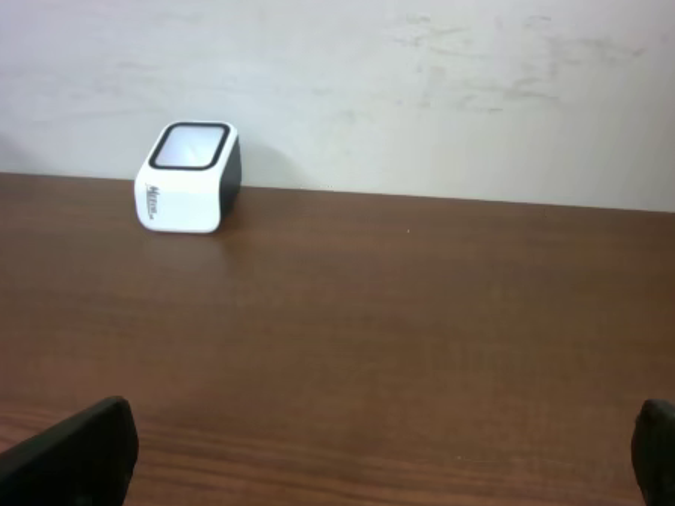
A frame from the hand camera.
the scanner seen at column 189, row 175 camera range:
51.8cm.
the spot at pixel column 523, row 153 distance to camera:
58.1cm.
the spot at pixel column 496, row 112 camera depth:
56.3cm.
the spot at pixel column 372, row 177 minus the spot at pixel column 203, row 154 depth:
8.2cm.
